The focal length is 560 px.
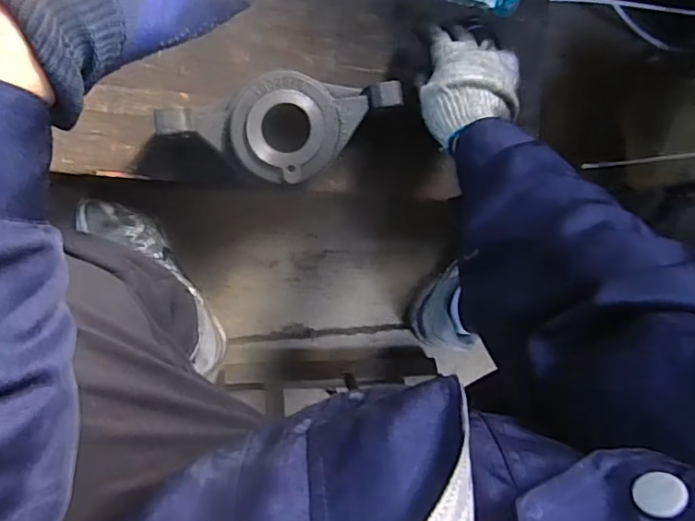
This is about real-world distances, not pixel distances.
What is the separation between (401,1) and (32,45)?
490 millimetres

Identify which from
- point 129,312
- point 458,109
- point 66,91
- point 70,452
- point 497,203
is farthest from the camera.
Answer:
point 458,109

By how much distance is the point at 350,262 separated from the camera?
0.74 meters

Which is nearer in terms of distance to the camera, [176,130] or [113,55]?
[113,55]

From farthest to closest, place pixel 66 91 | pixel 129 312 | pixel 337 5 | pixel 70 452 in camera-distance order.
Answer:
pixel 337 5 > pixel 129 312 > pixel 70 452 > pixel 66 91

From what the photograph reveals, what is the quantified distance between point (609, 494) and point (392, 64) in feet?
1.64

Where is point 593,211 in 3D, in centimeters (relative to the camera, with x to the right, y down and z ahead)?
(15.7, -3.3, 36.8)

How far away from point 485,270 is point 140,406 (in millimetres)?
244

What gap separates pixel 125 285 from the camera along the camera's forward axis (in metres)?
0.34

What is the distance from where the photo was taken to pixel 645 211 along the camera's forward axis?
41.3 cm

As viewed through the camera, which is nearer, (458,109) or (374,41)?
(458,109)

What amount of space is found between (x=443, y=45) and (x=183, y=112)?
252mm

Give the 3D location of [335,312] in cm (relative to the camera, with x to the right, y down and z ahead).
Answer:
(-1.9, 6.6, 76.1)

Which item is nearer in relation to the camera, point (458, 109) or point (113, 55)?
point (113, 55)

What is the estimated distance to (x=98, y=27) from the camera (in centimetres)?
19.5

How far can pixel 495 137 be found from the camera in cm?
45.6

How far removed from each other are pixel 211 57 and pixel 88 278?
33.0 cm

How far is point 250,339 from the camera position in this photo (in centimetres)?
75.2

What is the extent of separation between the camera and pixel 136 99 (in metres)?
0.56

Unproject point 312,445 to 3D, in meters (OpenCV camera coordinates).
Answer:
(-0.016, 0.078, 0.247)

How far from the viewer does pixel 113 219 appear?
64.4 centimetres

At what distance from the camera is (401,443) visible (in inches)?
9.02

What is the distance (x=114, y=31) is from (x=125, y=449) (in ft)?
0.71
